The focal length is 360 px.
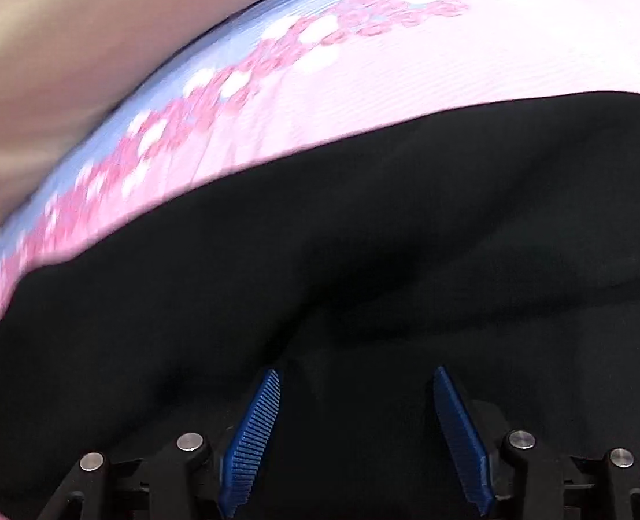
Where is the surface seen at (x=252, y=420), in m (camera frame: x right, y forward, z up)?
(-0.020, 0.092, -0.045)

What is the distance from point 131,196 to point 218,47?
0.245 meters

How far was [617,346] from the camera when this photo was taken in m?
0.097

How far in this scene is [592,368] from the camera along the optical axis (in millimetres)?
98

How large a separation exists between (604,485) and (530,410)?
0.182 ft

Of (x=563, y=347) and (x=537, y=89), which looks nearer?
(x=563, y=347)

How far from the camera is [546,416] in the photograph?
98 mm

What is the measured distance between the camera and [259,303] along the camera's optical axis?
0.483 ft

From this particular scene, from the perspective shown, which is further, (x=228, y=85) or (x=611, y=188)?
(x=228, y=85)

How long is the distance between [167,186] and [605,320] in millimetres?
273

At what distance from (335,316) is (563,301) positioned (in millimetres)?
95

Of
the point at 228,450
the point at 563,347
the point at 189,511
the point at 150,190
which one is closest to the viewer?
the point at 189,511

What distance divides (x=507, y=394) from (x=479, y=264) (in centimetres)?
5.2

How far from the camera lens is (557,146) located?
12.7 centimetres

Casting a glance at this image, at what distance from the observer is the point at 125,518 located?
5.9cm

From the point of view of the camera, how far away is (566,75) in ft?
0.555

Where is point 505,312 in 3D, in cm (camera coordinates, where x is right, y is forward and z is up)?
(7.1, 12.2, -2.0)

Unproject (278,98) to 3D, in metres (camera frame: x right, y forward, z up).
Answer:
(-0.034, 0.253, 0.124)

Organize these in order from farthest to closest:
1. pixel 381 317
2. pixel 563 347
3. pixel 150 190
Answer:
1. pixel 150 190
2. pixel 381 317
3. pixel 563 347

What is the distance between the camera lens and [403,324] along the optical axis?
13.7cm

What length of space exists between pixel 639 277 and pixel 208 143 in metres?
0.280

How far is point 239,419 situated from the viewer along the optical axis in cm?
8.8

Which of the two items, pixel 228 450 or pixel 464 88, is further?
pixel 464 88
